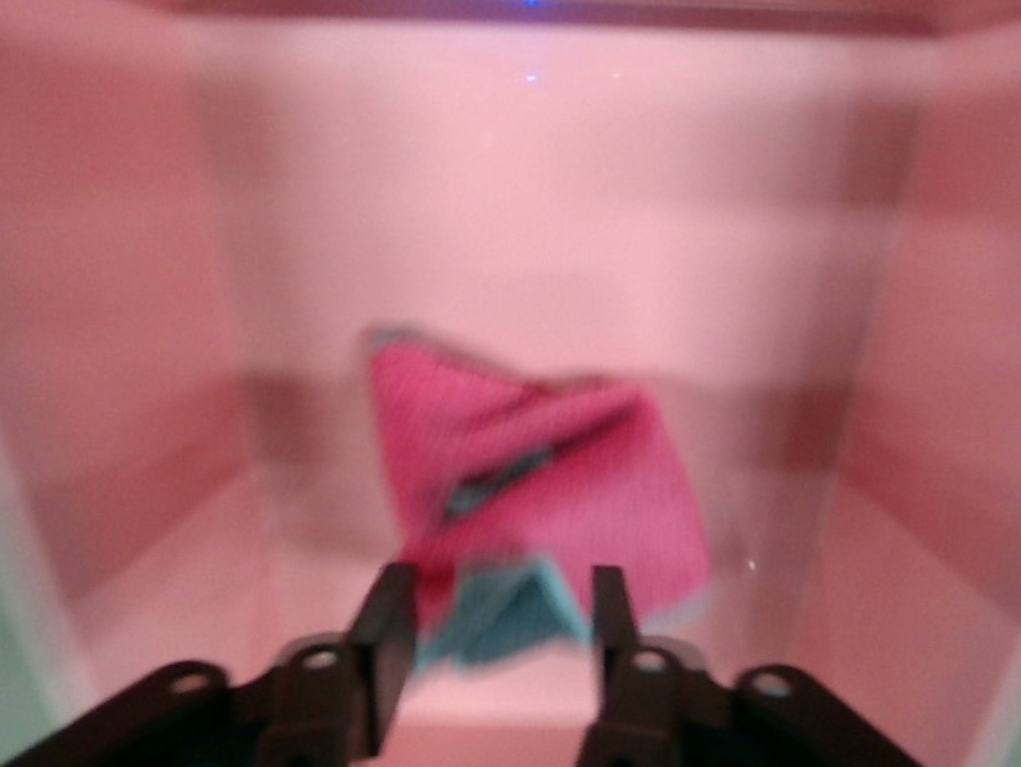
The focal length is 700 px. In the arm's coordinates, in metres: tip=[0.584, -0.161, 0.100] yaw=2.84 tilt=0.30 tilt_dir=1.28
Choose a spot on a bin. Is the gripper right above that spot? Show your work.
Bin: at (777, 178)
Spot straight below the gripper: (516, 449)
Error right in the picture: about 0.083 m
Error up in the picture: about 0.082 m
Picture right, in the arm's axes = (cos(yaw), sin(yaw)) = (cos(2.84), sin(2.84)) = (-0.955, 0.297)
Picture up, in the arm's axes = (-sin(yaw), cos(yaw)) = (-0.297, -0.955)
Move = error right * picture right + error up * picture up = 0.083 * (-0.955, 0.297) + 0.082 * (-0.297, -0.955) = (-0.104, -0.054) m
Target = tip + move = (0.584, -0.161) + (-0.104, -0.054) = (0.480, -0.215) m
Distance to move = sqrt((-0.104)^2 + (-0.054)^2) = 0.117 m
Lined up (within 0.02 m)? 0.117 >= 0.02, so no
